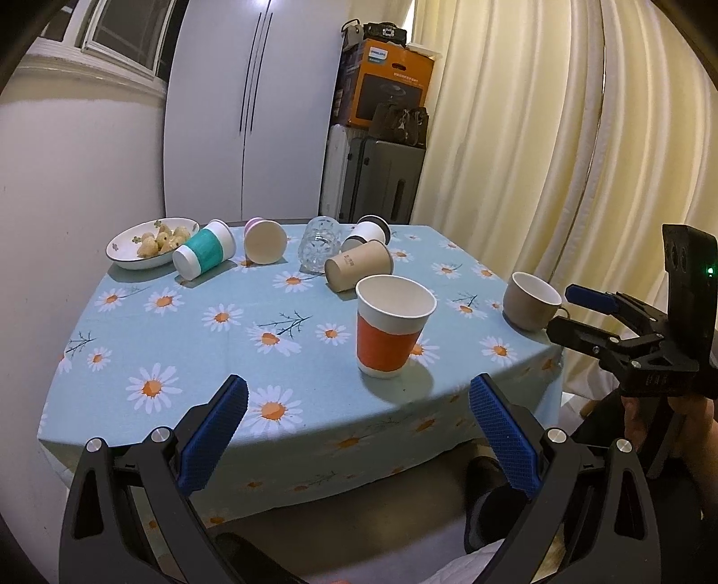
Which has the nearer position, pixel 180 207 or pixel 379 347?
pixel 379 347

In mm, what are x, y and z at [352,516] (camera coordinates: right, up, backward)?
(-18, -478, -480)

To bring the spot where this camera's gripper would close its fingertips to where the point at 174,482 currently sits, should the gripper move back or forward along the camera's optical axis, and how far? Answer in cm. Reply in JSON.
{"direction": "back", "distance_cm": 8.5}

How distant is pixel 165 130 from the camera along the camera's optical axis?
1.06m

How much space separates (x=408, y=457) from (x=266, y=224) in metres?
0.44

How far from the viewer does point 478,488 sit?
50.5cm

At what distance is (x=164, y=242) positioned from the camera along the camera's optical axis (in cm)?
40.9

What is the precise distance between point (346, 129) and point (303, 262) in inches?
49.97

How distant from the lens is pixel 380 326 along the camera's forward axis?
0.25 m

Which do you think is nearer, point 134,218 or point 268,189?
point 134,218

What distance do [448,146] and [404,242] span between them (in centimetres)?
91.7

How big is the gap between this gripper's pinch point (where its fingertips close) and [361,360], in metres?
0.16

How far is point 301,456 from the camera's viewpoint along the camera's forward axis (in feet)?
0.80

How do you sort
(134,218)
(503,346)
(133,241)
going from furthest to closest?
(134,218) → (133,241) → (503,346)

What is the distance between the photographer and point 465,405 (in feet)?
1.09

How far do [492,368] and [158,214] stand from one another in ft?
5.74

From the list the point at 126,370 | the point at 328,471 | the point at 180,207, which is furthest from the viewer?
the point at 180,207

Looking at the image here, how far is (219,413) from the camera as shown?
0.08 m

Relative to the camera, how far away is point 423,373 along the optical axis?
0.30 m

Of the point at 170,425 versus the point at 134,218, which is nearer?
the point at 170,425

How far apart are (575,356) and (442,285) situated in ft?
2.24

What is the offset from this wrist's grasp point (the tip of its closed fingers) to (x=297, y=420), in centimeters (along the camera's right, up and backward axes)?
(-5.7, -7.3, -10.0)

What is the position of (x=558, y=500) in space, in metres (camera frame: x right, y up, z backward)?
(0.046, -0.047, -0.039)

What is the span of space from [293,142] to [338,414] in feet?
5.38

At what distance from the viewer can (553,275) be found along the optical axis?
86.1 cm

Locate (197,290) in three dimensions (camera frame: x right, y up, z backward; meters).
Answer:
(-0.243, 0.015, -0.362)

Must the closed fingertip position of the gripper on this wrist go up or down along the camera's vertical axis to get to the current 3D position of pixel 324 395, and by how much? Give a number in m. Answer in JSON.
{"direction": "down", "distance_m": 0.058}
